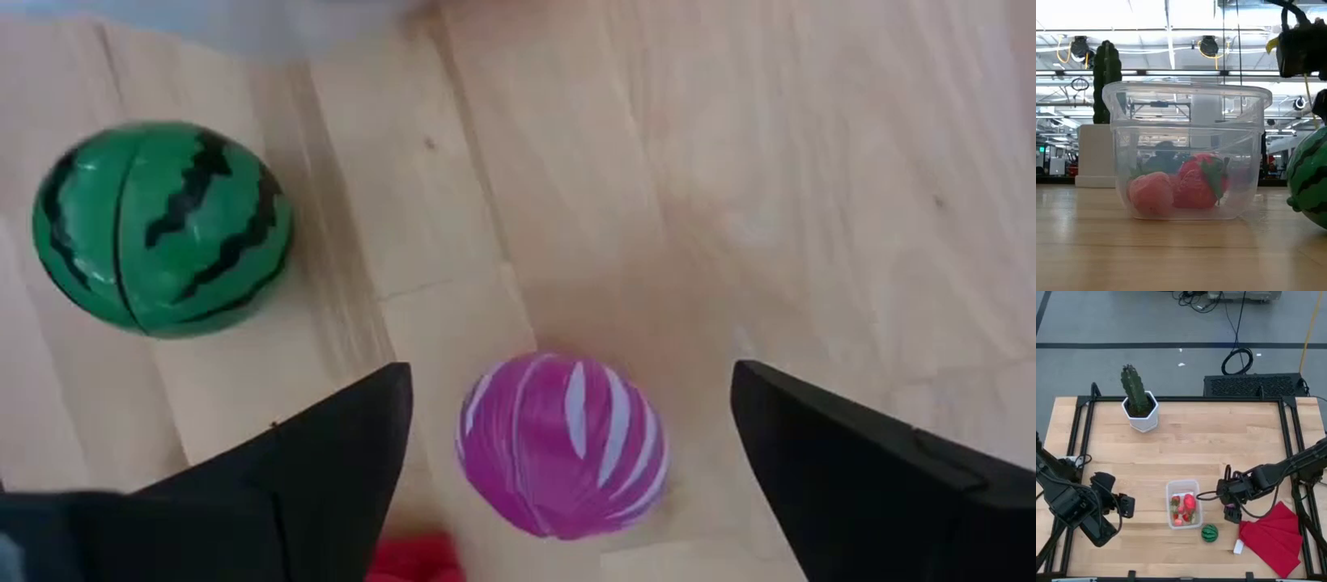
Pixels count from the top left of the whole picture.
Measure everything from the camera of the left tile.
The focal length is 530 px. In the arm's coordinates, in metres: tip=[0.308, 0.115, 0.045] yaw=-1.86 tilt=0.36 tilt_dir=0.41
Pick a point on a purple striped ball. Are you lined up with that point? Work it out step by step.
Purple striped ball: pixel (560, 449)
Spot straight below the gripper: (579, 365)
Error right in the image: about -0.003 m
Error up in the image: about -0.017 m
Image right, in the arm's axes = (cos(yaw), sin(yaw)) = (cos(-1.86), sin(-1.86)) = (-0.285, -0.958)
Image up, in the arm's axes = (-sin(yaw), cos(yaw)) = (0.958, -0.285)
Move = error right * image right + error up * image up = -0.003 * (-0.285, -0.958) + (-0.017) * (0.958, -0.285) = (-0.015, 0.008) m
Target = tip + move = (0.308, 0.115) + (-0.015, 0.008) = (0.293, 0.123) m
Distance to move = sqrt((-0.015)^2 + 0.008^2) = 0.017 m
Lined up (within 0.02 m)? 0.017 < 0.02, so yes
